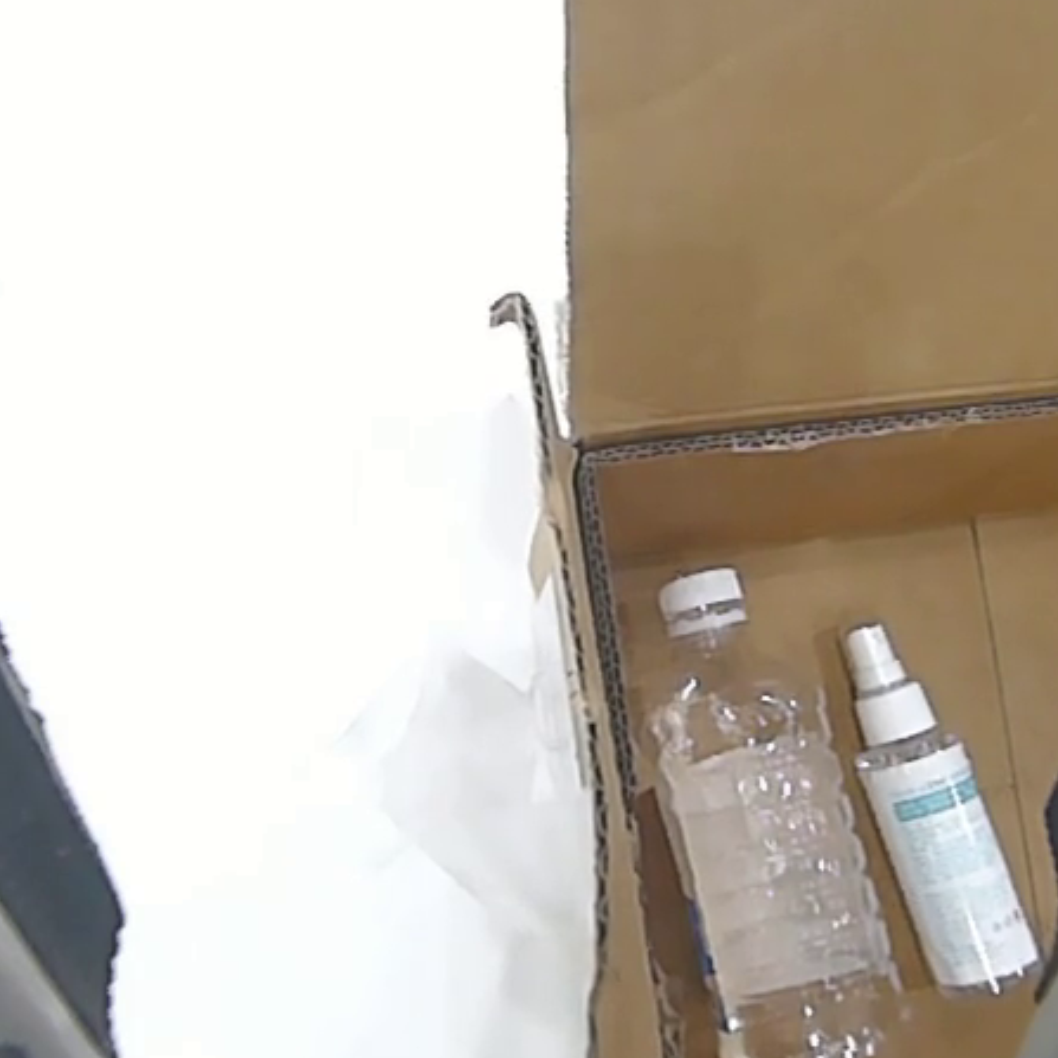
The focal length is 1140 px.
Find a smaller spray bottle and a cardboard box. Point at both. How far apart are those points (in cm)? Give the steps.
Smaller spray bottle: at (919, 784), depth ≈ 41.5 cm
Cardboard box: at (1014, 289), depth ≈ 28.2 cm
Gap in the image plane ≈ 15.0 cm
Depth gap = 41.5 − 28.2 = 13.3 cm
Straight-line distance = √(gap in the image plane² + depth gap²) = √(15.0² + 13.3²) = 20.0 cm
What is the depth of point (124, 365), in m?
0.449
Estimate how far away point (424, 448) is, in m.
0.455
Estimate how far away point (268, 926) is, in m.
0.421
